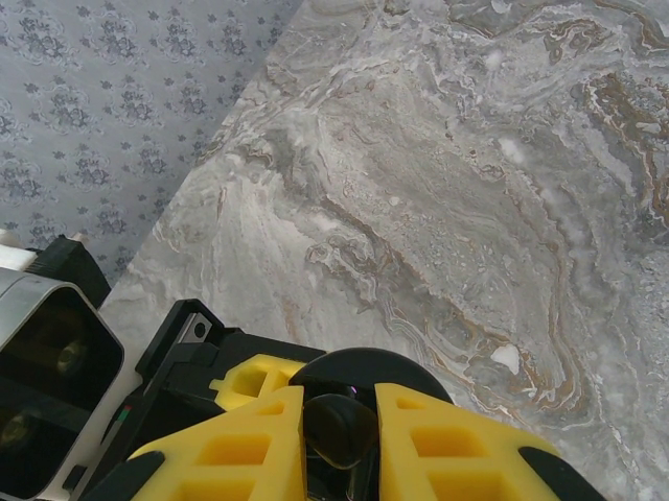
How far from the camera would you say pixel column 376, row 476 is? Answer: approximately 9.4 cm
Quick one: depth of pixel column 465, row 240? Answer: approximately 35.1 cm
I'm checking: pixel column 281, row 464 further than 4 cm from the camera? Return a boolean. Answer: true
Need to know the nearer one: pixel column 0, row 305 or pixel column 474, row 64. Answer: pixel column 0, row 305
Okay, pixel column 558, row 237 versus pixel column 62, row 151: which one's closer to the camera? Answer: pixel column 558, row 237
